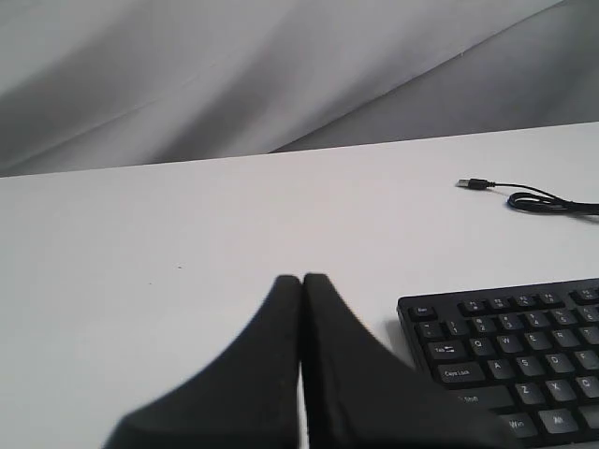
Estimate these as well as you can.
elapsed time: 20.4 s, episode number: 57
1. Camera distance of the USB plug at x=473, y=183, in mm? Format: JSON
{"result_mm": 556}
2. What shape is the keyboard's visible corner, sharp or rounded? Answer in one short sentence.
The keyboard's visible corner is slightly rounded.
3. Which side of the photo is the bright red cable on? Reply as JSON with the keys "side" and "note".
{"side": "right", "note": "The cable is black, not bright red."}
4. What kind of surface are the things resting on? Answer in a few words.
A plain white tabletop
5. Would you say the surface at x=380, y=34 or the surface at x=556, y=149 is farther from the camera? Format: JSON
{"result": "surface at x=380, y=34"}
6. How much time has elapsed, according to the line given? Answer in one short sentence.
The elapsed time is 20.4 s.
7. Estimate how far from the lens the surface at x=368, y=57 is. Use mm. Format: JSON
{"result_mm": 812}
